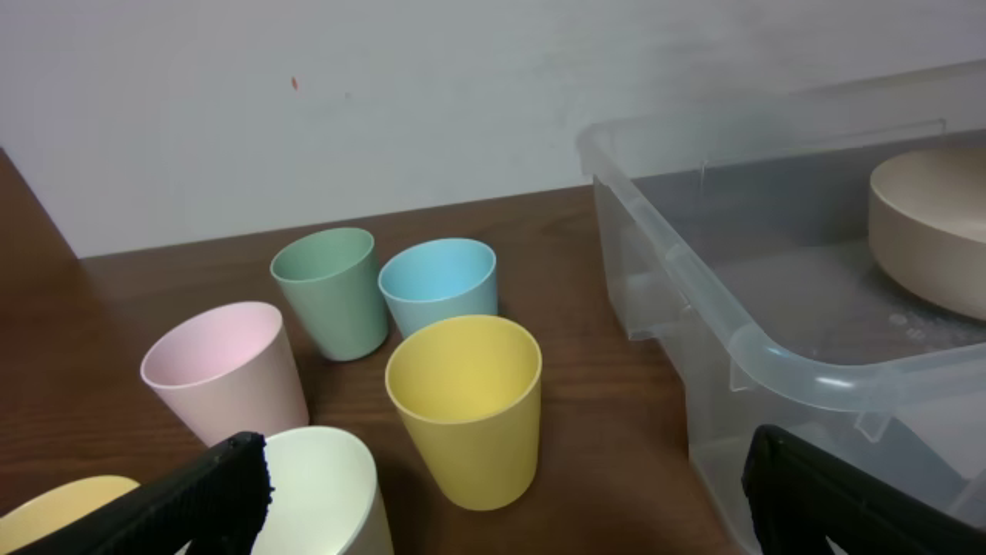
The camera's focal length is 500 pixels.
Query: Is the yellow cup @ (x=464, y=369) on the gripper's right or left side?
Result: left
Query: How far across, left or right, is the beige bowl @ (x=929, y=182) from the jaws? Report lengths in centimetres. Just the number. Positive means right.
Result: +33.0
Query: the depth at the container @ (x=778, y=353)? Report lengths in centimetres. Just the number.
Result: 15.4
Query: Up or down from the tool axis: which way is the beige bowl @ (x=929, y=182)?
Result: down
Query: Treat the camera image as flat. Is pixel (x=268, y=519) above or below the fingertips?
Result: below
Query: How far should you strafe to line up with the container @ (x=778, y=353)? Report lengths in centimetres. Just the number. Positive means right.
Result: +8.8
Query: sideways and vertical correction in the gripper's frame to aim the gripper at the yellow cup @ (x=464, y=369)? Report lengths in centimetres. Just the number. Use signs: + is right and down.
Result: -1.8, +9.9
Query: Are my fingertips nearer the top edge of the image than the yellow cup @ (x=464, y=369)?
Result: no
